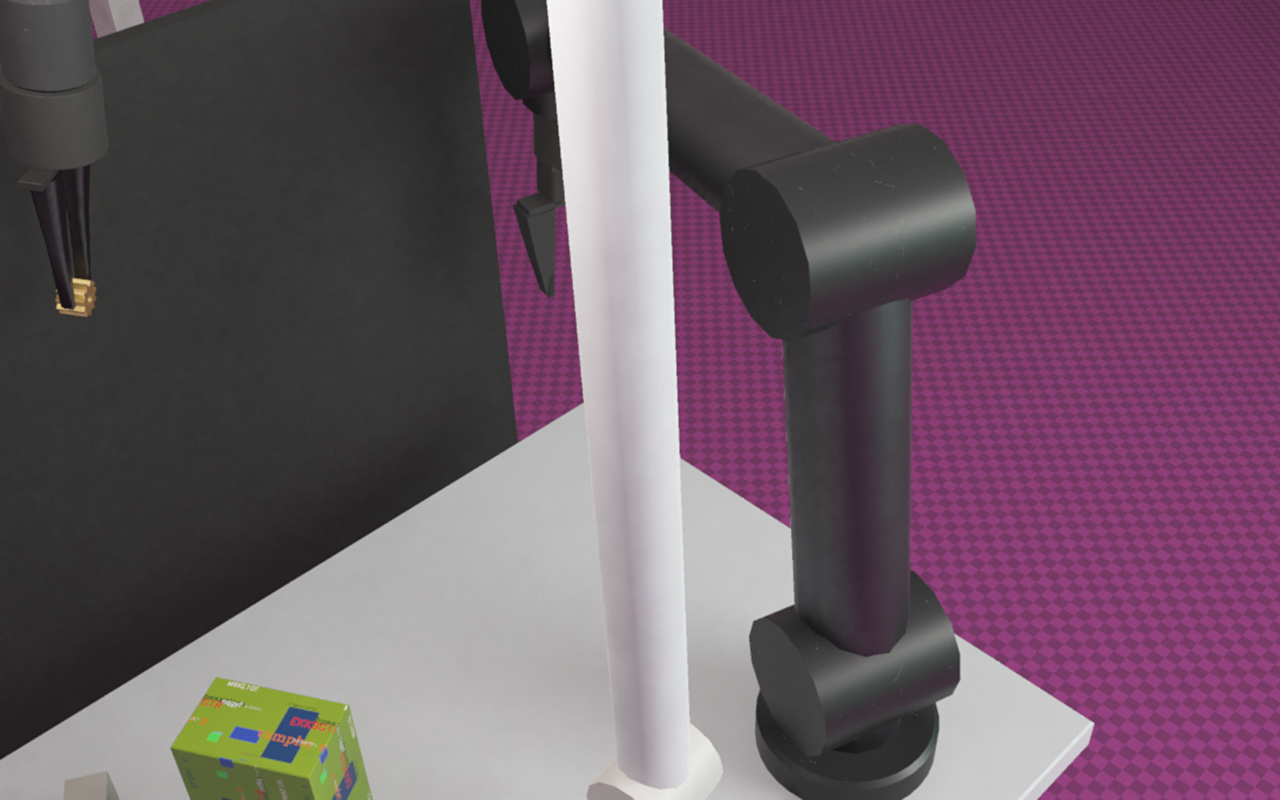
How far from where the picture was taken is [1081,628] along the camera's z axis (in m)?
2.217

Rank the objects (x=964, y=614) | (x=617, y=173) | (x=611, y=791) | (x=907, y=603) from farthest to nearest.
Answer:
(x=964, y=614) > (x=907, y=603) > (x=611, y=791) > (x=617, y=173)

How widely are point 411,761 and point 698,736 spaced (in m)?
0.285

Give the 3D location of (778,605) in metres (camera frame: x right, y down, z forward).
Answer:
(0.119, 0.176, 1.175)

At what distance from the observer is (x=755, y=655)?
3.356 feet

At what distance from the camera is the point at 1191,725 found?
6.765 feet

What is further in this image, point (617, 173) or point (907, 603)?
point (907, 603)

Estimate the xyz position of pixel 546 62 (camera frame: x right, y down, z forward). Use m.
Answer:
(-0.076, -0.273, 1.110)

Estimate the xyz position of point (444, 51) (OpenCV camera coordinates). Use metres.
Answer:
(-0.180, -0.320, 1.259)

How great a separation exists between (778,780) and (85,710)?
0.558 metres

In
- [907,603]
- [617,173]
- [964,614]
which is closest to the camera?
[617,173]

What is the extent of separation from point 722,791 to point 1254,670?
143.3 cm

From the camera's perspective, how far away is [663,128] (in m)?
0.594

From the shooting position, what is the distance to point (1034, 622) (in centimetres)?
223.0

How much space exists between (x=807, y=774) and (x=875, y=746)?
0.183 feet

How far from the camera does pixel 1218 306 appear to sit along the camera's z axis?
2903mm

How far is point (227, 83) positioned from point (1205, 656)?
174.6 cm

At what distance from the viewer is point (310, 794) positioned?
86.7cm

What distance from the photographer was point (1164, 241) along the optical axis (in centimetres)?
310.6

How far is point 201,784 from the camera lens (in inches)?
35.25

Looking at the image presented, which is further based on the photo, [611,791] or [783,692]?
[783,692]

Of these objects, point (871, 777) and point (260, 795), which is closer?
point (260, 795)

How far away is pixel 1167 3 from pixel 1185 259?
4.755ft
